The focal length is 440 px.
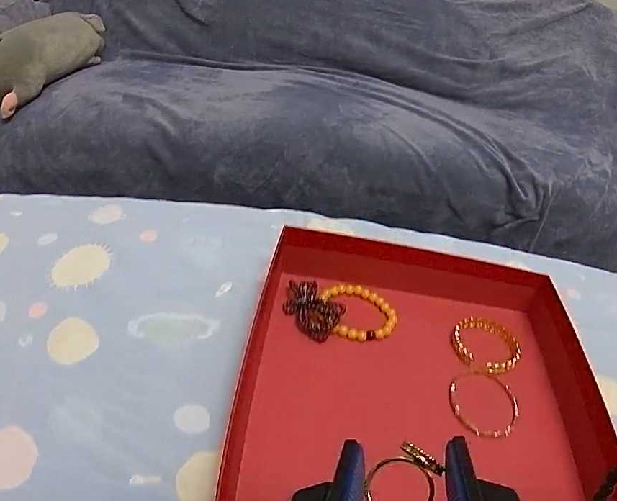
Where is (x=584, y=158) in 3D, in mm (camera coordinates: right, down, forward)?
(658, -258, 928)

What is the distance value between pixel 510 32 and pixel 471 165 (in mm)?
607

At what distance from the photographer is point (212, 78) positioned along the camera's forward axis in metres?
1.018

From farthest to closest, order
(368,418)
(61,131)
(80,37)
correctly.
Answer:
(80,37)
(61,131)
(368,418)

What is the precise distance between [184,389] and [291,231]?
0.151 meters

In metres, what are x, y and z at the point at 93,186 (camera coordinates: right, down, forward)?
(-0.453, -0.149, 0.848)

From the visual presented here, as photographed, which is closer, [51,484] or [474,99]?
[51,484]

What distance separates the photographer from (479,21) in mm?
1104

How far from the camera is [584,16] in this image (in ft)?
3.820

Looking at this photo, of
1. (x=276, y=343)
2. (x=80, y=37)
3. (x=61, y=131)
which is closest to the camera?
(x=276, y=343)

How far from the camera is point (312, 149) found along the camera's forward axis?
840 millimetres

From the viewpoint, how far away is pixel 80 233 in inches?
16.29

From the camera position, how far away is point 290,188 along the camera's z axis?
0.860 meters

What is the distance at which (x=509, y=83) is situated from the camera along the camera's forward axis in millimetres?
1104

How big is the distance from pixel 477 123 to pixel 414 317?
0.807 m

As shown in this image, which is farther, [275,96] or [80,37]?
[80,37]

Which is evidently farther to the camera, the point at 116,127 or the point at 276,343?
the point at 116,127

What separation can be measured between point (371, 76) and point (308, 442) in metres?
1.052

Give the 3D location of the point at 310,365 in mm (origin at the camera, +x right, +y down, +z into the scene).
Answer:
(1, 81, 308)

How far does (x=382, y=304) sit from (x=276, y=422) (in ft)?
0.464

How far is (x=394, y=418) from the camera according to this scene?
0.277m

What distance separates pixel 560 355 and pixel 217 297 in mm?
284

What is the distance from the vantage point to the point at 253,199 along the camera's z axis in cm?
87.1
